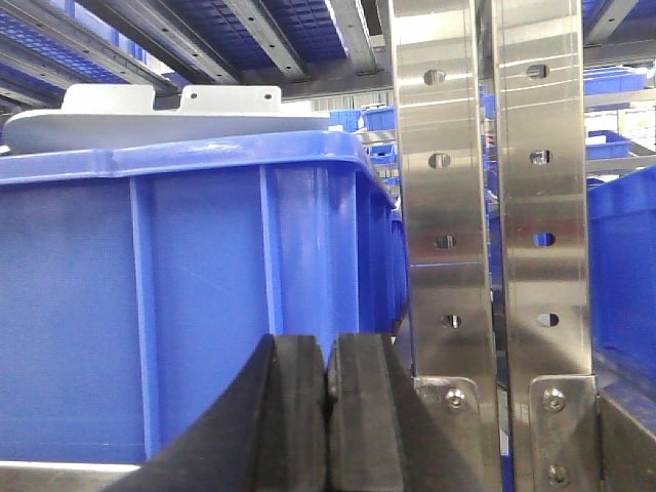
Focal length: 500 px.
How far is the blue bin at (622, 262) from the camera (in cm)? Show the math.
Physical size ≈ 15.7 cm
Edges: (622, 178), (622, 357)
Size in pixels = 357 - 178 = 179 px
Depth = focal length · physical size / size in pixels = 500 · 15.7 / 179 = 43.9 cm
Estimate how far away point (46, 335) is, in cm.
27.5
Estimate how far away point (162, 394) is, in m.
0.269
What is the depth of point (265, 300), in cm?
25.4
